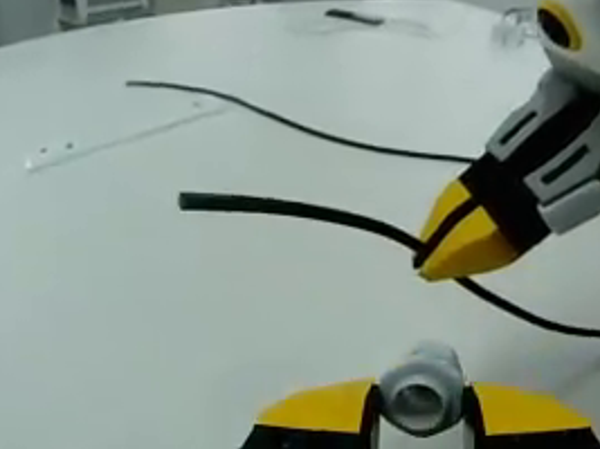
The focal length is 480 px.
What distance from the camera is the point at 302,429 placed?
88mm

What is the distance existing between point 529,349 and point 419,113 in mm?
456

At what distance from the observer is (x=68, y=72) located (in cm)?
73.7

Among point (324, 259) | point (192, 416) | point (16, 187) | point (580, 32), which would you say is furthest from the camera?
point (16, 187)

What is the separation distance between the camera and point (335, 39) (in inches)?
40.72

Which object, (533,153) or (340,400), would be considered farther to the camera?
(533,153)

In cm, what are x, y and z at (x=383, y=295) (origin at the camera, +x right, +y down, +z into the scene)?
(6.4, 5.6, 36.6)

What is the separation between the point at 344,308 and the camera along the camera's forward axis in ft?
1.156

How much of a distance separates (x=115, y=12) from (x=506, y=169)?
3.120 m

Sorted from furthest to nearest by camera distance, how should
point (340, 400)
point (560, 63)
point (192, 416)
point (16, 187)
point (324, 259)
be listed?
point (16, 187) → point (324, 259) → point (192, 416) → point (560, 63) → point (340, 400)

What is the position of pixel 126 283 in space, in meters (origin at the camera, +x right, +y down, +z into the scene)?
(-0.138, 0.048, 0.358)

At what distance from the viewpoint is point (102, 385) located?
0.279m

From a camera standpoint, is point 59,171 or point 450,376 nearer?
point 450,376

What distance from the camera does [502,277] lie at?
386 mm

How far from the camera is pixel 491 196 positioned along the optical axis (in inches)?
8.66

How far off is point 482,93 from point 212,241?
2.074 ft

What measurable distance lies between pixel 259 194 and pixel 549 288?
289mm

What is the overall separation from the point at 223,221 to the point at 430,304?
0.197 m

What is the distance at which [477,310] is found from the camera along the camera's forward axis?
35.2cm

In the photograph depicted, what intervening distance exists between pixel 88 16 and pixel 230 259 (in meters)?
2.860

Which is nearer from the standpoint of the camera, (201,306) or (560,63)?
(560,63)

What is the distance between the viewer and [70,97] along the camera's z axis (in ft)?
2.126

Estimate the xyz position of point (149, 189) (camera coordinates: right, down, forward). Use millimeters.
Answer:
(-154, -31, 466)
